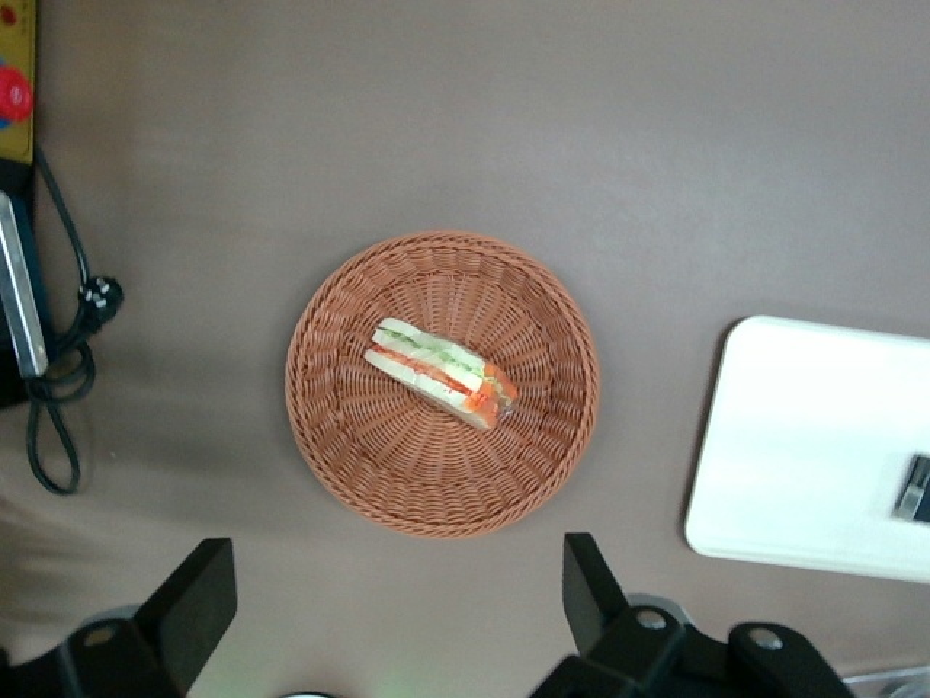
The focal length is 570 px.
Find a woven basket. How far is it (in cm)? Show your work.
Position in the image: (417, 471)
Edge pixels: (286, 384), (597, 384)
Apparent size = 597 − 286 = 311 px
True size ≈ 29.1 cm
Depth = focal length × true size / apparent size = 570 × 29.1 / 311 = 53.3 cm
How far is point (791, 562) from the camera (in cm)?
62.9
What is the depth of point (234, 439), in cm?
58.3
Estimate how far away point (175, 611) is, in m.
0.11
